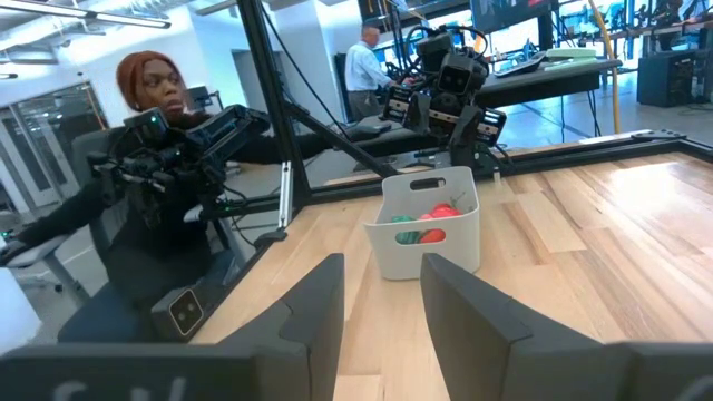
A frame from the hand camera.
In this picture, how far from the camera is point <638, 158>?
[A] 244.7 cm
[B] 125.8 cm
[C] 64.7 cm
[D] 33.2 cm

C

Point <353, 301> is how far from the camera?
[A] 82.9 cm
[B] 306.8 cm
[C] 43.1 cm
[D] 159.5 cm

C

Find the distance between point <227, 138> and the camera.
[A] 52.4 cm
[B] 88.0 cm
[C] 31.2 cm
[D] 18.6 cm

B

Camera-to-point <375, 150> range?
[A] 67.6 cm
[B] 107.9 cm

B

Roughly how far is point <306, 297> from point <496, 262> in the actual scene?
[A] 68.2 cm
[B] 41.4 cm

B

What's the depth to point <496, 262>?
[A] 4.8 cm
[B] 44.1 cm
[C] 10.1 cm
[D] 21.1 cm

B

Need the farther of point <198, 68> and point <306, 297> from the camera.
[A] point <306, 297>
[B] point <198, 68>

B

